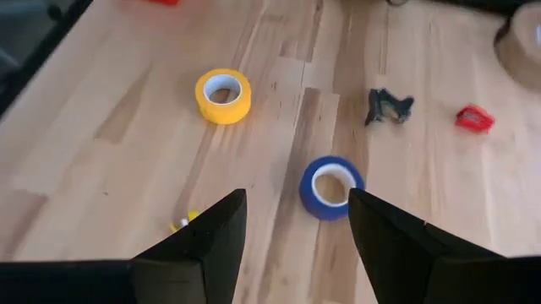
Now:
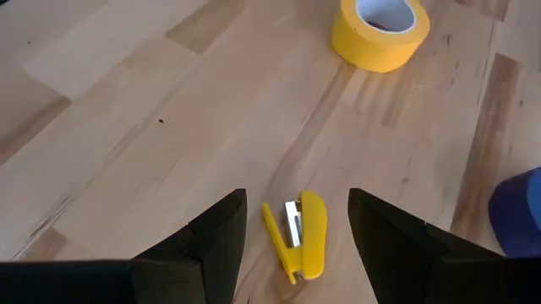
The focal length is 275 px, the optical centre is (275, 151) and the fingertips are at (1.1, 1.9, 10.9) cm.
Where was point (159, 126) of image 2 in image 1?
[105, 196]
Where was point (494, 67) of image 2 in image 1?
[304, 99]
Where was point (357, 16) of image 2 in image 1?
[205, 98]
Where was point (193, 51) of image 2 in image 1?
[114, 142]
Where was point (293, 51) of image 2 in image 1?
[177, 124]
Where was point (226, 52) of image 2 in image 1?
[135, 137]
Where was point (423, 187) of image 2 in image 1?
[263, 187]
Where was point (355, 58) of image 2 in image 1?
[214, 119]
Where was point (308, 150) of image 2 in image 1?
[194, 185]
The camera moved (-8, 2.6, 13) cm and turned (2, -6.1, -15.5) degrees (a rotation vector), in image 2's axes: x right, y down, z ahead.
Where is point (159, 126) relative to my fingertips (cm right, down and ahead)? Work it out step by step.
Match in image 1: (105, 196)
Lens distortion: small
With the camera's turn undone = (105, 196) rotated by (-2, 6.1, 15.5) degrees = (136, 162)
Shift in y = 162 - 126 = 36 px
Pixels from centre = 162 - 151 = 11 px
Depth = (focal length × move down - pixels from centre × move ahead) / shift = (275 × 2.6 - 11 × 13) / 36 = (715 - 143) / 36 = 572 / 36 = 15.9 cm
Right of the camera = (x - centre x) × depth / focal length = (159 - 275) × 15.9 / 275 = -6.7 cm
Down from the camera = (y - centre y) × depth / focal length = (126 - 151) × 15.9 / 275 = -1.4 cm
Offset = (right, down, depth) - fingertips = (-6.7, -1.4, 15.9) - (1.1, 1.9, 10.9) = (-7.8, -3.3, 5.0) cm
Between the fingers? no
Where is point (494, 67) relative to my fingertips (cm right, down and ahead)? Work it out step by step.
Match in image 1: (304, 99)
Lens distortion: small
With the camera's turn undone = (304, 99) rotated by (-2, 6.1, 15.5) degrees = (345, 122)
Shift in x = 345 - 494 = -149 px
Pixels from centre = 345 - 275 = 70 px
Depth = (focal length × move right - pixels from centre × move ahead) / shift = (275 × (-8) - 70 × 13) / (-149) = (-2200 - 910) / (-149) = -3110 / (-149) = 20.9 cm
Right of the camera ≈ 16.9 cm
Down from the camera ≈ -6.5 cm
Offset = (right, down, depth) - fingertips = (16.9, -6.5, 20.9) - (1.1, 1.9, 10.9) = (15.8, -8.4, 10.0) cm
Between the fingers? no
